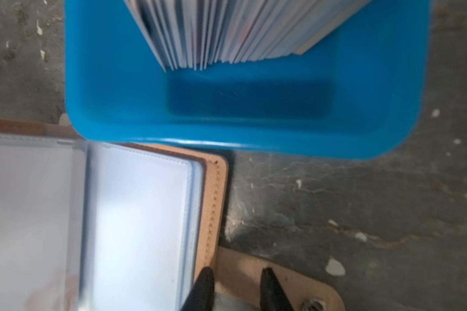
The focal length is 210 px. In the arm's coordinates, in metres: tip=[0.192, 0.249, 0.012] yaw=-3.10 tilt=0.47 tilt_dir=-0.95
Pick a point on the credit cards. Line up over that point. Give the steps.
Credit cards: at (242, 15)
Where the gripper would land: (242, 272)
Error right in the image ≈ 0.011 m
Error up in the image ≈ 0.087 m
Image right, in the arm's axes = (cos(yaw), sin(yaw)) = (cos(-3.10), sin(-3.10)) = (-0.999, -0.042)
Image up, in the arm's axes = (-sin(yaw), cos(yaw)) = (0.042, -0.999)
Move = error right × image right + error up × image up = 0.011 × (-0.999, -0.042) + 0.087 × (0.042, -0.999) = (-0.007, -0.087) m
Goal = tip + move = (0.192, 0.249) + (-0.007, -0.087) = (0.185, 0.162) m
Distance to move = √((-0.007)² + (-0.087)²) = 0.087 m
Lined up to begin with (within 0.02 m)? 0.087 ≥ 0.02, so no
